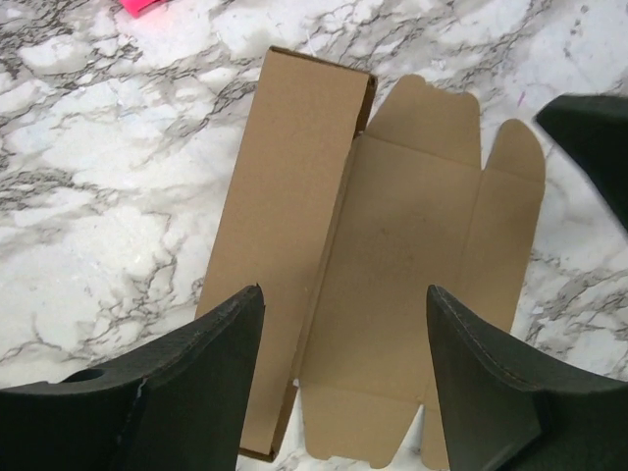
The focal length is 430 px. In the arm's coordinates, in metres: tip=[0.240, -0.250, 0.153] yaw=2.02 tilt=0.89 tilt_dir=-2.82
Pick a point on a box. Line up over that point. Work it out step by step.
Box: pixel (370, 215)
Spot straight below the gripper: (319, 270)
Gap right in the picture ≈ 0.036 m
Gap up in the picture ≈ 0.037 m
Picture right, in the arm's axes = (cos(yaw), sin(yaw)) = (cos(2.02), sin(2.02)) = (-0.434, 0.901)
Picture up, in the arm's axes = (-sin(yaw), cos(yaw)) = (-0.901, -0.434)
Move = gap right * picture right + gap up * picture up = 0.036 * (-0.434, 0.901) + 0.037 * (-0.901, -0.434) = (-0.049, 0.016) m
New position = tip + move = (0.240, -0.250) + (-0.049, 0.016) = (0.191, -0.234) m
Distance to move = sqrt((-0.049)^2 + 0.016^2) = 0.052 m
Lined up to begin with (within 0.02 m)? 0.052 >= 0.02, so no
